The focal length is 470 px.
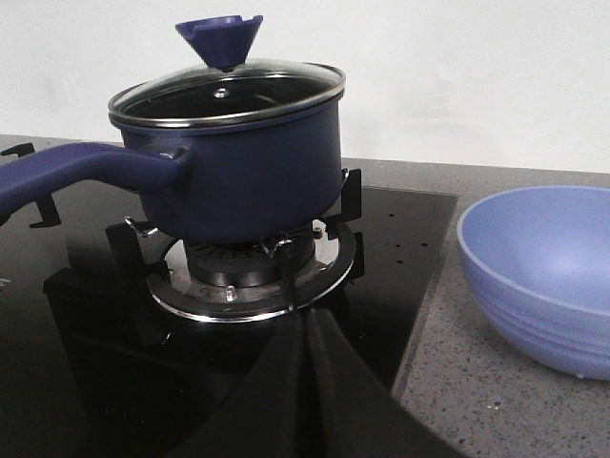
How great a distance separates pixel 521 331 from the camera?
0.241 meters

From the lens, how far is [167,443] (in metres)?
0.251

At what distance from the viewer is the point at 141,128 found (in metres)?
0.284

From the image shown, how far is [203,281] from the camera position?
0.364 meters

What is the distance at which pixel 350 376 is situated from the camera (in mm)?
83

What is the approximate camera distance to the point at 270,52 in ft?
2.036

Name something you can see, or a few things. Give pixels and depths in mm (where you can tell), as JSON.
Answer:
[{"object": "glass lid", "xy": [229, 91]}, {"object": "pot", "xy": [253, 181], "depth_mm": 295}, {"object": "blue cone knob", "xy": [221, 38], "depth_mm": 311}, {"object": "lighter blue bowl", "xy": [543, 277], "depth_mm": 334}]

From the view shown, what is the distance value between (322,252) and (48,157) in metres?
0.234

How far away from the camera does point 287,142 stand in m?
0.293

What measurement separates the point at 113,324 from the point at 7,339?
7.7 centimetres

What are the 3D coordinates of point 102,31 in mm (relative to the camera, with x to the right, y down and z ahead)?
(-308, -279, 703)

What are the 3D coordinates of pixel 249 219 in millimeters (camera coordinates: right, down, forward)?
(-39, 1, 306)

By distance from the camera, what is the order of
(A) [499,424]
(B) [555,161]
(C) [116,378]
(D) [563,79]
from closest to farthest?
(A) [499,424]
(C) [116,378]
(D) [563,79]
(B) [555,161]

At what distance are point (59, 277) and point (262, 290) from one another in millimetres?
196

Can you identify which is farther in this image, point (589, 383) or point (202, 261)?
point (202, 261)

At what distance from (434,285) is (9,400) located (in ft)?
0.974

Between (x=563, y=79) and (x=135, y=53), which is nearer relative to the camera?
(x=563, y=79)

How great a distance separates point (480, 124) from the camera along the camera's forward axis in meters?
0.562
